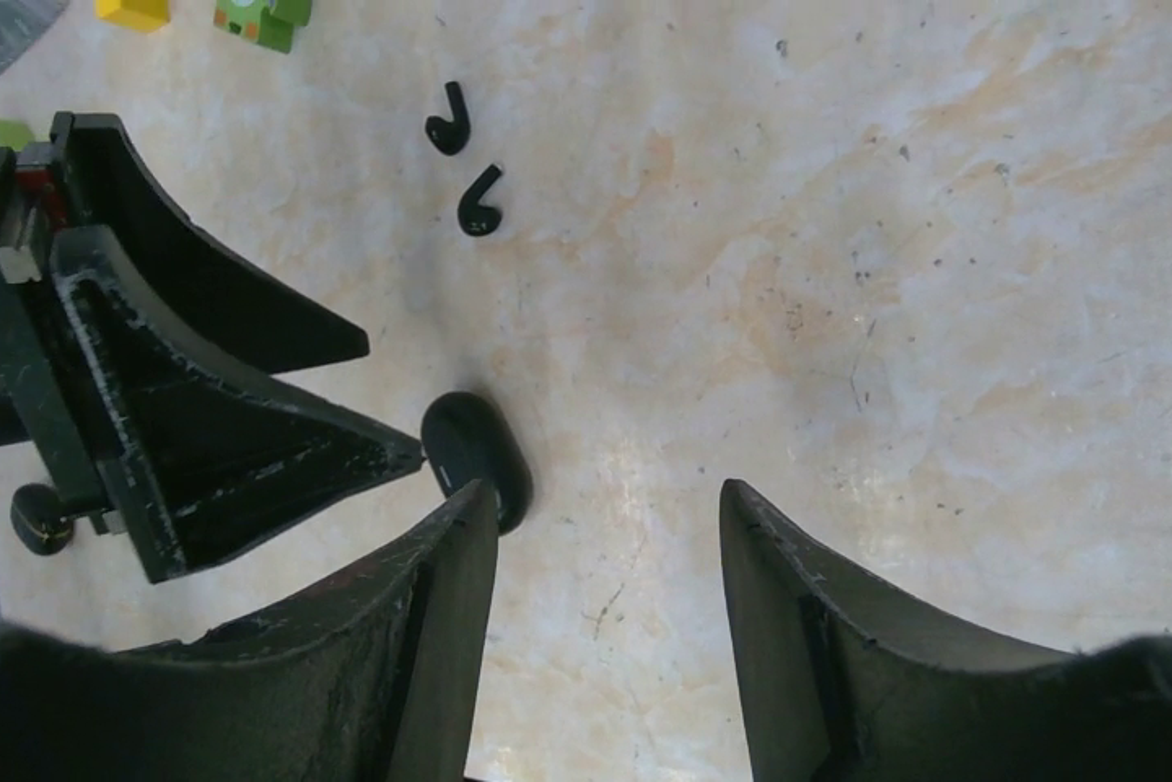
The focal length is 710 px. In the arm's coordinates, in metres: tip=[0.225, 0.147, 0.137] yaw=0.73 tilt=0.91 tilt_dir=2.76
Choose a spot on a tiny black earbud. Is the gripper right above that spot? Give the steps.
Tiny black earbud: at (446, 131)
Going straight down, the gripper lands at: (783, 427)
Error right in the image ≈ -0.143 m
Error up in the image ≈ 0.120 m
Image right, in the arm's axes = (cos(yaw), sin(yaw)) = (cos(0.73), sin(0.73)) = (0.745, 0.667)
Image up, in the arm's axes = (-sin(yaw), cos(yaw)) = (-0.667, 0.745)
Move = error right × image right + error up × image up = -0.143 × (0.745, 0.667) + 0.120 × (-0.667, 0.745) = (-0.187, -0.006) m
New position = tip + move = (0.225, 0.147) + (-0.187, -0.006) = (0.038, 0.141) m
Distance to move = √((-0.187)² + (-0.006)²) = 0.187 m
Lined up (within 0.02 m)? 0.187 ≥ 0.02, so no
